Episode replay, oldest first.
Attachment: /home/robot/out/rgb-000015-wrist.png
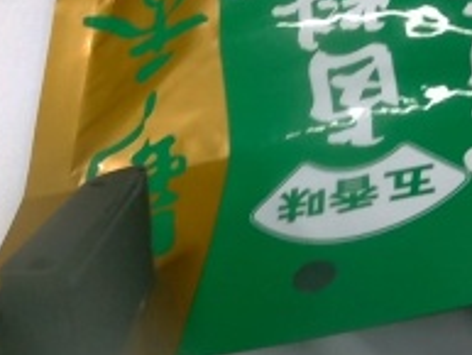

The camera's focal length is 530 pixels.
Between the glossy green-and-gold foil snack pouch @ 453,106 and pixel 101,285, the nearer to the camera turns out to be pixel 101,285.
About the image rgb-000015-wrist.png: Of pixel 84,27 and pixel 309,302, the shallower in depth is pixel 309,302.
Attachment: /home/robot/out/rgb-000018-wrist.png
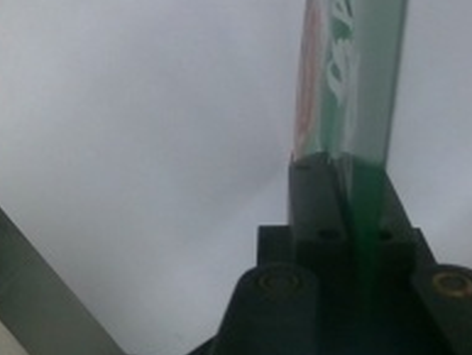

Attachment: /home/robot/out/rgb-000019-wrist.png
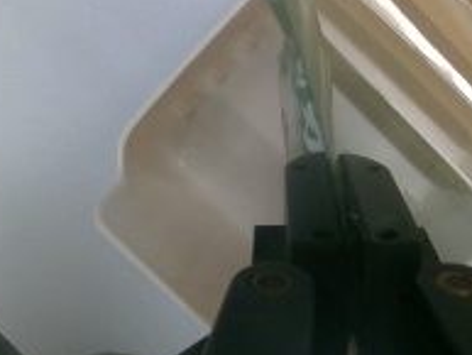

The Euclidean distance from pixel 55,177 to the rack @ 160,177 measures 3 in.
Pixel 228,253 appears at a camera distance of 12 in.
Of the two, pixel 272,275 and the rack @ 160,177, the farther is the rack @ 160,177.
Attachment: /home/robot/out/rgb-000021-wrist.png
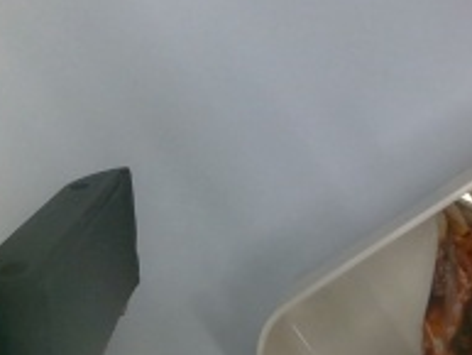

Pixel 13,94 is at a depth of 11 in.
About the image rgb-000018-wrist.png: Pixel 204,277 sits 13 in from the camera.
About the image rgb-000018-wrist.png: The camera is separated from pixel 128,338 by 14 in.
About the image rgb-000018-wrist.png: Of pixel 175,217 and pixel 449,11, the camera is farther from pixel 175,217.
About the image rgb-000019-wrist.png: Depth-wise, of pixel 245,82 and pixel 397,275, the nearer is pixel 397,275.
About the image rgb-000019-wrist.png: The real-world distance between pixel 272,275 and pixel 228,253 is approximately 9 in.
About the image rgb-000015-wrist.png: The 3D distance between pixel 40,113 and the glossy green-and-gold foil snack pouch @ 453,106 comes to 4 in.
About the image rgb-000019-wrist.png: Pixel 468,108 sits 10 in from the camera.
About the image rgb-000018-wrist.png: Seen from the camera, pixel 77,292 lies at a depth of 14 in.
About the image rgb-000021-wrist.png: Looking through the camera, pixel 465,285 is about 9 in away.
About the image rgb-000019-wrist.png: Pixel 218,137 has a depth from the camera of 12 in.
